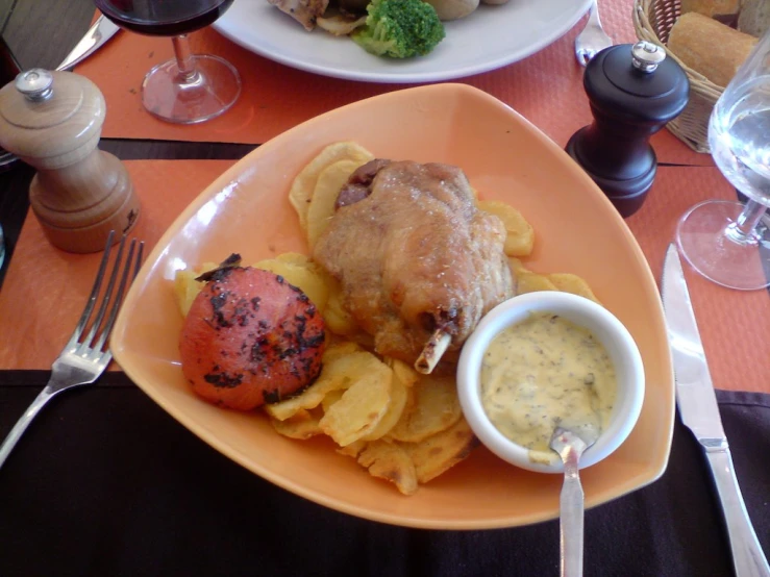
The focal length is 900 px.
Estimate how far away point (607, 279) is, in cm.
50.1
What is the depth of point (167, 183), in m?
0.577
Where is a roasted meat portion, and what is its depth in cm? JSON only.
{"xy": [414, 257], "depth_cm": 45.5}
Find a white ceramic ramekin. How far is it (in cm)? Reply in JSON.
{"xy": [580, 318], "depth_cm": 44.4}
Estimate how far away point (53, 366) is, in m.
0.489
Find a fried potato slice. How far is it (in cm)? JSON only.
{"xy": [325, 381], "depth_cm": 46.2}
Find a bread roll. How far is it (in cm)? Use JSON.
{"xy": [710, 47], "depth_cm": 57.6}
